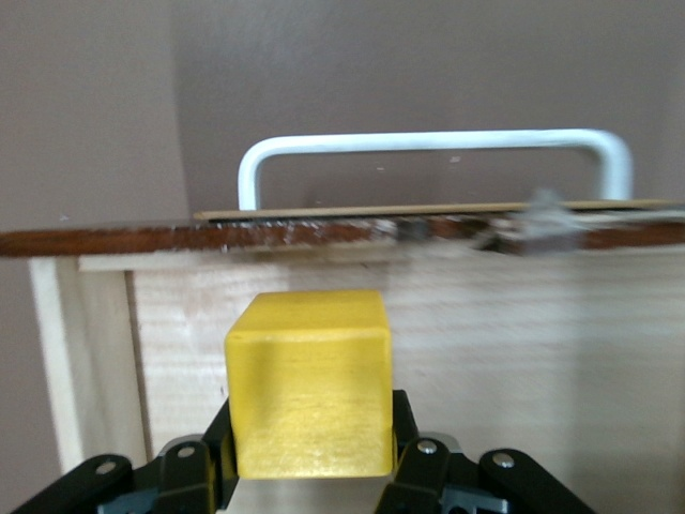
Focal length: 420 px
In terms of depth, which comes first from the camera: the white handle at (434, 141) or pixel (496, 168)?
The white handle at (434, 141)
How far away does pixel (211, 225) sit from the point where this was shot?
About 13.9 cm
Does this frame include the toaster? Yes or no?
No
Locate the yellow block with one point.
(310, 383)
